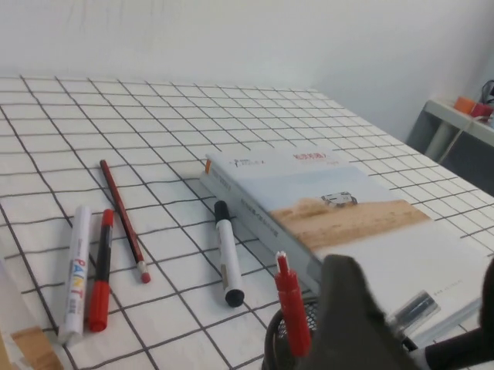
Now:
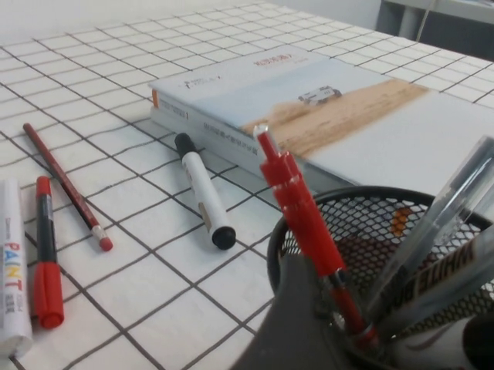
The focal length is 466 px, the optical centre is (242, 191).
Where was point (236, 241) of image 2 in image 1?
[243, 303]
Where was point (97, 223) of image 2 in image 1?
[142, 259]
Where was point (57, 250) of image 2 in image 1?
[109, 272]
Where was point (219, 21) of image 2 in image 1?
[274, 101]
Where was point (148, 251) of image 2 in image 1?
[175, 292]
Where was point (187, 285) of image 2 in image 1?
[198, 327]
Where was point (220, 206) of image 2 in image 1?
[237, 272]
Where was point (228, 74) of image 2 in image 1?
[270, 160]
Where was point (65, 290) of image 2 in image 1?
[110, 306]
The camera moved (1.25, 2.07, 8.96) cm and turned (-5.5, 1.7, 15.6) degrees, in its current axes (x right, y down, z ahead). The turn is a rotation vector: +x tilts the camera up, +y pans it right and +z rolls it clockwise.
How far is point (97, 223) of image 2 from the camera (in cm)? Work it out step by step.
In image 1: (142, 259)
Lens distortion: small
Without the rotation = (142, 259) rotated by (5.5, -1.7, -15.6) degrees = (145, 241)
Disparity in x = 145 - 97 = 48 px
Pixels from centre = 145 - 242 = -97 px
Depth = (focal length * move right - pixels from centre * move ahead) / disparity = (466 * 1.25 - (-97) * 8.96) / 48 = (582.5 - (-869.12)) / 48 = 1451.62 / 48 = 30.2 cm
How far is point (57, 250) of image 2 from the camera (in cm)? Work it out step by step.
In image 1: (109, 272)
Lens distortion: small
Without the rotation = (109, 272) rotated by (5.5, -1.7, -15.6) degrees = (117, 262)
Disparity in x = 117 - 57 = 60 px
Pixels from centre = 117 - 242 = -125 px
Depth = (focal length * move right - pixels from centre * move ahead) / disparity = (466 * 1.25 - (-125) * 8.96) / 60 = (582.5 - (-1120)) / 60 = 1702.5 / 60 = 28.4 cm
